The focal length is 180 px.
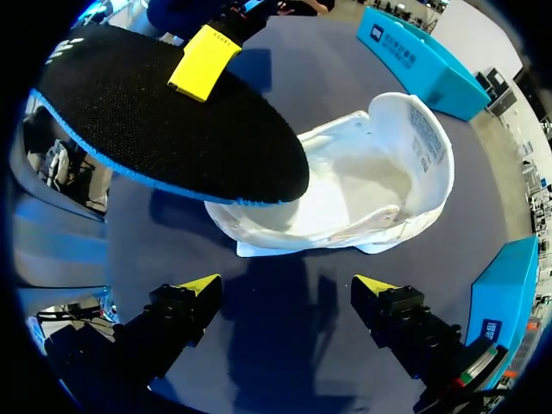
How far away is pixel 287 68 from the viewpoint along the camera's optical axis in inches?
10.95

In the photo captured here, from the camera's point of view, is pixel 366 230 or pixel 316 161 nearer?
pixel 366 230

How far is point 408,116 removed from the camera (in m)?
0.079

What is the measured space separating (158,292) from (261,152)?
0.278 ft

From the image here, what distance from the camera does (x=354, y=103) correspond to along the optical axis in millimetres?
263

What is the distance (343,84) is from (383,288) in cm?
35.1

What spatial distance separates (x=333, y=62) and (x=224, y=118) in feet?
1.277

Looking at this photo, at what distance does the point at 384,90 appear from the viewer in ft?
0.924

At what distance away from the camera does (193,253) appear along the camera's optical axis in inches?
7.64

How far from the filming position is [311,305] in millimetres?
188

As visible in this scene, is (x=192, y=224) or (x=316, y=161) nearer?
(x=316, y=161)

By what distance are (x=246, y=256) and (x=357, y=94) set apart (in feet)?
1.085

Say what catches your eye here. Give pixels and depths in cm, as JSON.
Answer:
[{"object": "insole", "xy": [165, 121], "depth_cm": 5.3}]

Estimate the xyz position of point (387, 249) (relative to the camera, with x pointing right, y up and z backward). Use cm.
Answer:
(12.9, -4.9, -20.7)

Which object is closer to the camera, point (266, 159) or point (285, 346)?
point (266, 159)

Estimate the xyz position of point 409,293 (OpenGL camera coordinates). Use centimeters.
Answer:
(6.1, -4.1, -6.9)

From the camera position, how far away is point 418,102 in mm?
64

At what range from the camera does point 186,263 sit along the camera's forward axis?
0.191 meters
